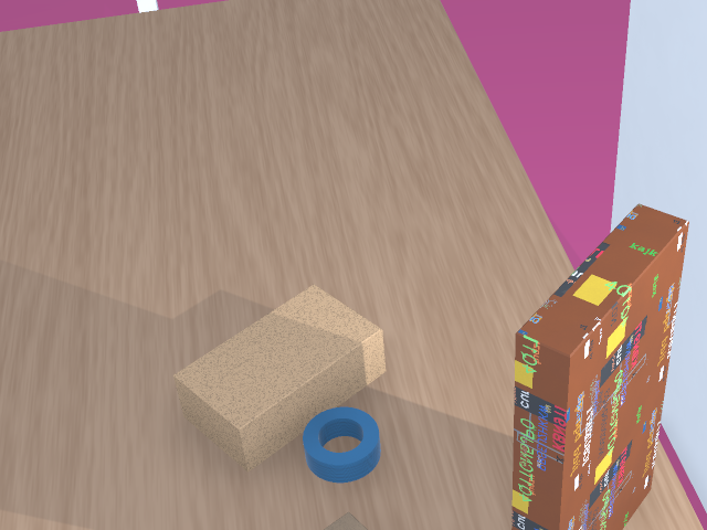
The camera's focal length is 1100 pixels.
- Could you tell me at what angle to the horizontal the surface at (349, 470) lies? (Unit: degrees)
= 90
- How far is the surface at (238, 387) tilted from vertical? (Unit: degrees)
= 90
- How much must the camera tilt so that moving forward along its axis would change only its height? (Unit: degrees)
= 51
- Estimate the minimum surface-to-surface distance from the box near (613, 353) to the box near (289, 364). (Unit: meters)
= 0.185
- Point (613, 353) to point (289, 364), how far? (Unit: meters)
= 0.287
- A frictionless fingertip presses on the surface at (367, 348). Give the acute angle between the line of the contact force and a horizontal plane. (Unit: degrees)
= 1
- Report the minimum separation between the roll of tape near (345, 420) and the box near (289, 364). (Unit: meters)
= 0.009
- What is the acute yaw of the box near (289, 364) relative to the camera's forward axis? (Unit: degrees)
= 51
